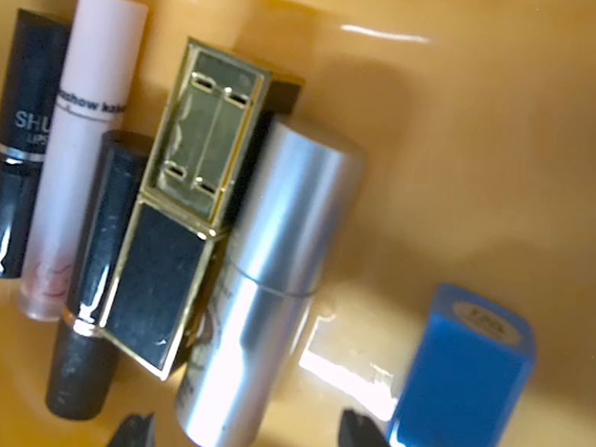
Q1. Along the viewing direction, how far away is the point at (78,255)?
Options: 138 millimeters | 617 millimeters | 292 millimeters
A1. 138 millimeters

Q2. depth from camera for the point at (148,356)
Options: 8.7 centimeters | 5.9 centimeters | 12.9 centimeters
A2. 12.9 centimeters

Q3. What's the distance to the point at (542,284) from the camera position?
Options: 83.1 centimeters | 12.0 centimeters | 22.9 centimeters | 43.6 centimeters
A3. 12.0 centimeters

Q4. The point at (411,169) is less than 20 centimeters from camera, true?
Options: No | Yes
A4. Yes

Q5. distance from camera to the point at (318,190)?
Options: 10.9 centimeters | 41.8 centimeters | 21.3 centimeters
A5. 10.9 centimeters

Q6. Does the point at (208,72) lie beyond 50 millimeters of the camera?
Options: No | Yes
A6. Yes

